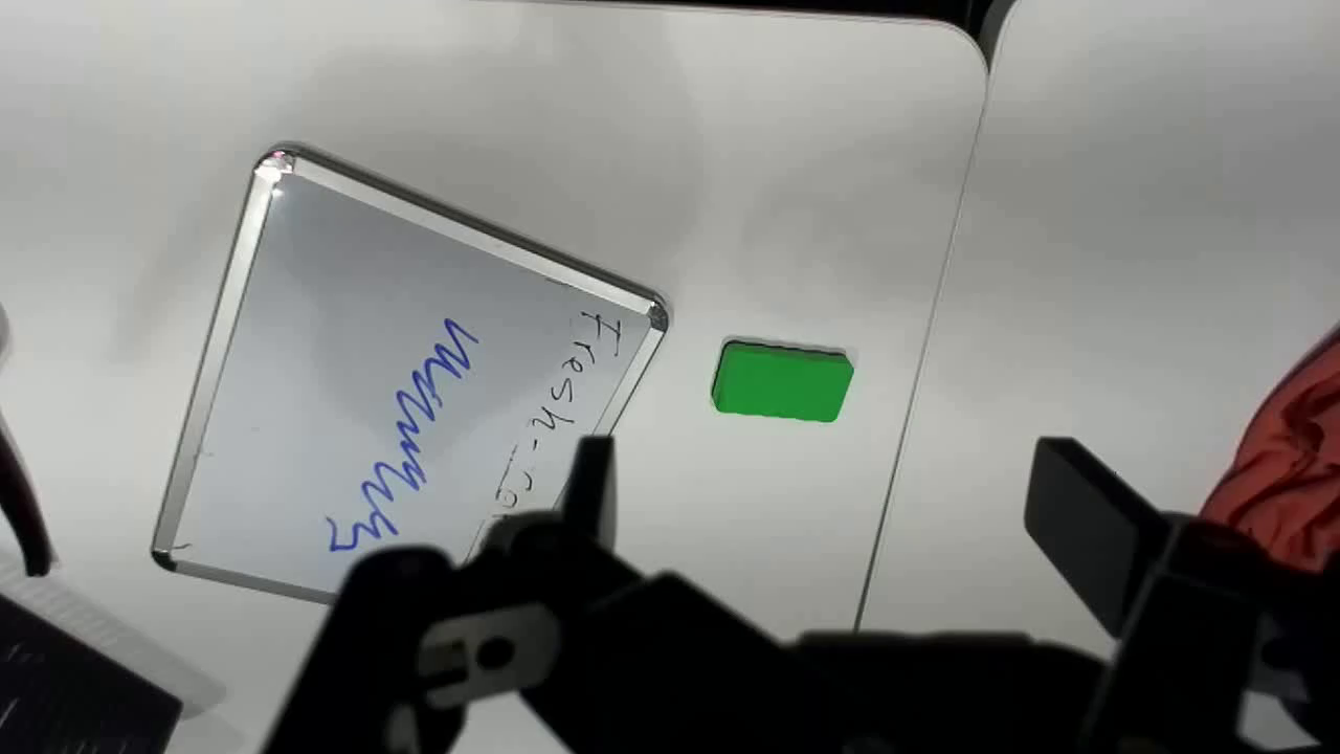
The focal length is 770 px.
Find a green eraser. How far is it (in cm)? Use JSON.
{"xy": [783, 383], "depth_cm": 60.2}
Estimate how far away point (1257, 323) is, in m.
0.666
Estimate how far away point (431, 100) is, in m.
0.468
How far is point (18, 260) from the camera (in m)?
0.478
